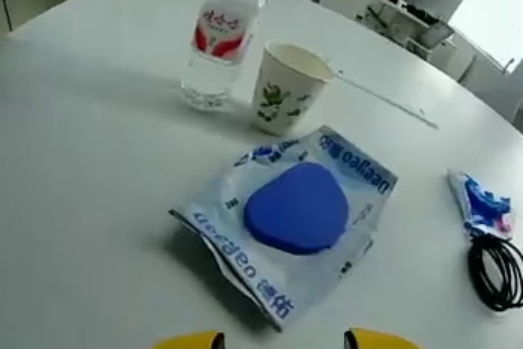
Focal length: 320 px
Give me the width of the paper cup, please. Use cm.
5.8cm
